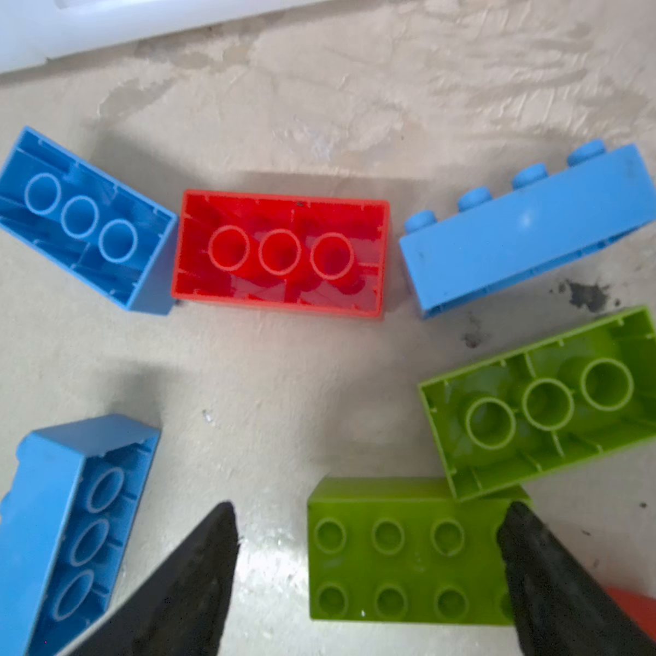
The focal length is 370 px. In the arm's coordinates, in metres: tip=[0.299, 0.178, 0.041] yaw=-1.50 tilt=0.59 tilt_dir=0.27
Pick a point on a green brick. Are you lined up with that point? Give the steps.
Green brick: pixel (408, 557)
Where the gripper would land: (369, 523)
Error right in the picture: about 0.010 m
Error up in the picture: about -0.009 m
Picture right, in the arm's axes = (cos(yaw), sin(yaw)) = (cos(-1.50), sin(-1.50)) = (0.071, -0.997)
Picture up, in the arm's axes = (-sin(yaw), cos(yaw)) = (0.997, 0.071)
Move = error right * picture right + error up * picture up = 0.010 * (0.071, -0.997) + (-0.009) * (0.997, 0.071) = (-0.008, -0.011) m
Target = tip + move = (0.299, 0.178) + (-0.008, -0.011) = (0.291, 0.167) m
Length of the move = sqrt((-0.008)^2 + (-0.011)^2) = 0.014 m
Lined up (within 0.02 m)? 0.014 < 0.02, so yes
